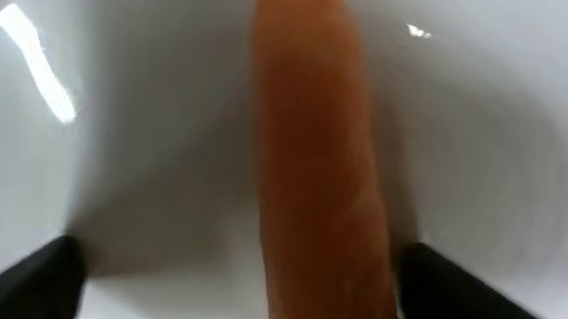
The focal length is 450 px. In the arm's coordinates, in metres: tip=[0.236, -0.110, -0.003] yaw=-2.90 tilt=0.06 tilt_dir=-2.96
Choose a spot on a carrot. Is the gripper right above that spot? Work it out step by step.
Carrot: pixel (321, 216)
Where the gripper would land: (238, 256)
Error right in the picture ~ 0.014 m
Error up in the picture ~ 0.022 m
Picture right, in the arm's axes = (cos(yaw), sin(yaw)) = (cos(-2.90), sin(-2.90)) = (-0.971, -0.239)
Picture up, in the arm's axes = (-sin(yaw), cos(yaw)) = (0.239, -0.971)
Move = error right * picture right + error up * picture up = 0.014 * (-0.971, -0.239) + 0.022 * (0.239, -0.971) = (-0.008, -0.025) m
Target = tip + move = (0.236, -0.110) + (-0.008, -0.025) = (0.228, -0.135) m
Distance to move = sqrt((-0.008)**2 + (-0.025)**2) = 0.026 m
Lined up (within 0.02 m)? 0.026 >= 0.02, so no
